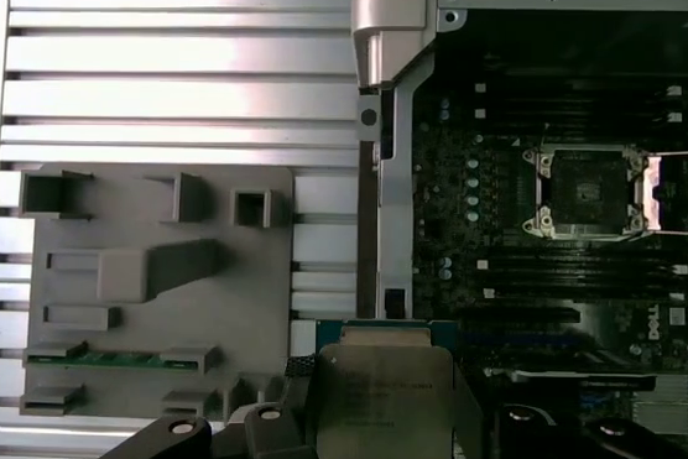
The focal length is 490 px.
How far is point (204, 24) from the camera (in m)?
0.425
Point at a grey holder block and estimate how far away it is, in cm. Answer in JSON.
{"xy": [48, 194], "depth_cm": 39.7}
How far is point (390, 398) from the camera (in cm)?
15.1
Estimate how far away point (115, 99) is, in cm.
42.3
